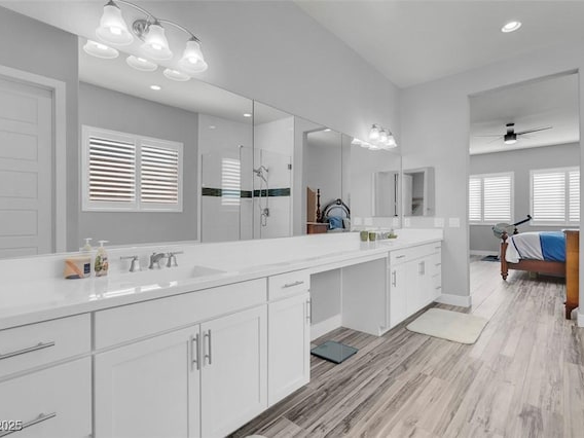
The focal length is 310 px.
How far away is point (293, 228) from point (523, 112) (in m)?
5.14

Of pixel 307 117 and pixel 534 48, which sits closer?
pixel 307 117

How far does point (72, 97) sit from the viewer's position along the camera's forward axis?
147cm

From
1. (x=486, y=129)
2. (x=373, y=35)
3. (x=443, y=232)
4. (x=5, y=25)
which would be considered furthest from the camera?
(x=486, y=129)

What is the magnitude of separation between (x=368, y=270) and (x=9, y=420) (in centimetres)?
255

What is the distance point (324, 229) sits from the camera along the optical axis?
297 cm

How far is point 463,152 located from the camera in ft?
12.8

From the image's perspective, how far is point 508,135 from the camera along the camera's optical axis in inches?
236

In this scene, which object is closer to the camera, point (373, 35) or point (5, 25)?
point (5, 25)

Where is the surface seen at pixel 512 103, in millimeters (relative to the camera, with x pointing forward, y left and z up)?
(4890, -3455, 1812)

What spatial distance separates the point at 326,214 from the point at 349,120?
3.56 ft

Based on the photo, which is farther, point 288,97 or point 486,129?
point 486,129

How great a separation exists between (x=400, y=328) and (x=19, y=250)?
3020 mm

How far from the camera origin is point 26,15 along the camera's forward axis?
1348mm

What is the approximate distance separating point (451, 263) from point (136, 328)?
12.5 ft

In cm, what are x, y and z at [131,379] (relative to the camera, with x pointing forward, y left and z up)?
(115, 59, -59)

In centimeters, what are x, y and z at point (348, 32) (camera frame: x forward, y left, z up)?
(306, -55, 182)

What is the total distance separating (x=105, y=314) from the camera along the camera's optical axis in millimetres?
1075

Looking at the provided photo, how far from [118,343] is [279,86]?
2082 millimetres

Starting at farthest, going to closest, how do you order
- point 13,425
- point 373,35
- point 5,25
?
1. point 373,35
2. point 5,25
3. point 13,425

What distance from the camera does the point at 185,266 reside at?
174 cm

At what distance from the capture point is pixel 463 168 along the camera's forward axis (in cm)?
389

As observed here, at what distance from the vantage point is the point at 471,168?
28.4 ft
